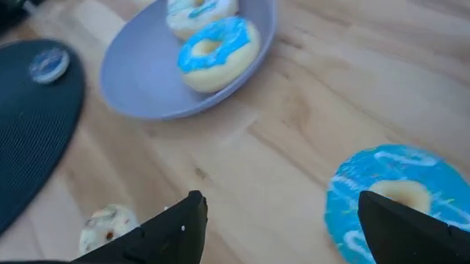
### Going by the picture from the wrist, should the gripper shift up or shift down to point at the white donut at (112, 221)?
Down

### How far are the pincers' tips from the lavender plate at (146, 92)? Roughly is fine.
24 cm

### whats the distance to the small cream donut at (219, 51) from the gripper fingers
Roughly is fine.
17 cm

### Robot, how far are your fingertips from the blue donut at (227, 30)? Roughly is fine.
19 cm

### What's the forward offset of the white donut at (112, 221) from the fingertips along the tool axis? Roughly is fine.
8 cm

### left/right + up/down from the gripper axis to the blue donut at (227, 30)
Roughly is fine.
Left 4 cm, up 7 cm

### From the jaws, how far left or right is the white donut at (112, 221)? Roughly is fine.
Left 12 cm

